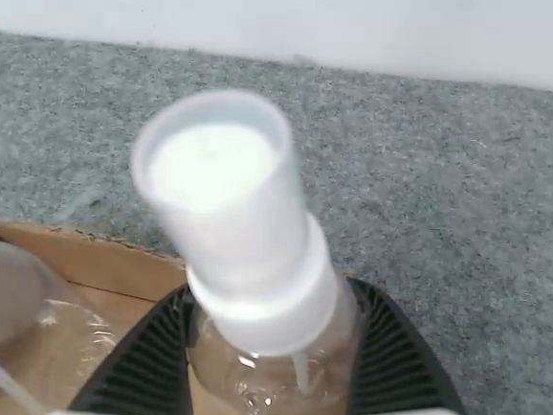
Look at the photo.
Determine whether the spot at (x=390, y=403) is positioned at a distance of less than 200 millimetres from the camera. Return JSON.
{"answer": true}
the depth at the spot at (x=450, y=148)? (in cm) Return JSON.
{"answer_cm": 26.7}
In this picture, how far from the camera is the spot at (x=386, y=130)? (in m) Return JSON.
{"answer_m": 0.283}
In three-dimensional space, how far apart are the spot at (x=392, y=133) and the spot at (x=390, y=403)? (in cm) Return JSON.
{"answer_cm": 22.2}
